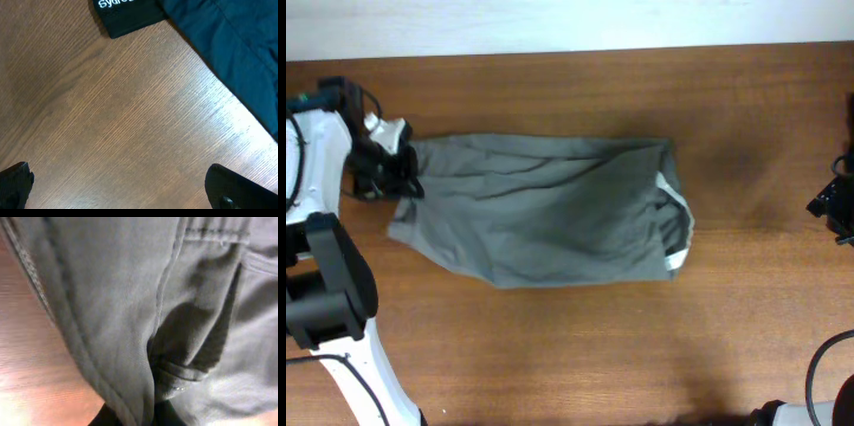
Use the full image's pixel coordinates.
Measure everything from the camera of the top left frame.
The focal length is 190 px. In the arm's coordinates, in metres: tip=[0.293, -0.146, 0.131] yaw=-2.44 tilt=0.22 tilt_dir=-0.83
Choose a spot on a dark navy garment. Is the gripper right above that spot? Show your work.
Dark navy garment: pixel (236, 63)
Where the gripper would land: (119, 107)
Error right in the picture: about 0.137 m
Error up in the picture: about 0.053 m
Picture right, in the arm's axes = (cos(yaw), sin(yaw)) = (cos(-2.44), sin(-2.44)) = (-0.764, -0.645)
Picture up, in the arm's axes = (-sin(yaw), cos(yaw)) = (0.645, -0.764)
Move = error right * picture right + error up * picture up = 0.137 * (-0.764, -0.645) + 0.053 * (0.645, -0.764) = (-0.070, -0.129) m
Goal = tip + move = (0.293, -0.146) + (-0.070, -0.129) = (0.223, -0.275) m
Length of the move = sqrt((-0.070)^2 + (-0.129)^2) = 0.147 m
Lined up (within 0.02 m)? 0.147 >= 0.02, so no
